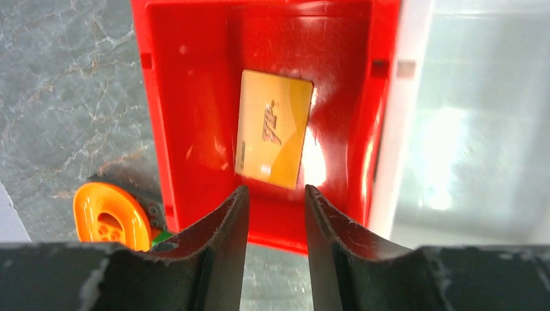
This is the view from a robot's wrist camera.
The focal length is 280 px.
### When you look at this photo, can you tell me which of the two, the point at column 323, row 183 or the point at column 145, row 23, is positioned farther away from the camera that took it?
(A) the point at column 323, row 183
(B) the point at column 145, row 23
(A) the point at column 323, row 183

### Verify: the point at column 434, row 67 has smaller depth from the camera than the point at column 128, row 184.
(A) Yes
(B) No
(A) Yes

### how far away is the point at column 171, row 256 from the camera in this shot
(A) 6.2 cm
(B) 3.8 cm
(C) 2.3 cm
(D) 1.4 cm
(A) 6.2 cm

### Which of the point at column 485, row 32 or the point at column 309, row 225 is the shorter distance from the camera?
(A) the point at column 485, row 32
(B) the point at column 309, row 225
(B) the point at column 309, row 225

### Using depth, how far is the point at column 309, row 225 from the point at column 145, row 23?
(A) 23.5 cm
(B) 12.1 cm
(B) 12.1 cm

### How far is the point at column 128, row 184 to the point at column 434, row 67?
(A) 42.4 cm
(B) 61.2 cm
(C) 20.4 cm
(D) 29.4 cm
(D) 29.4 cm

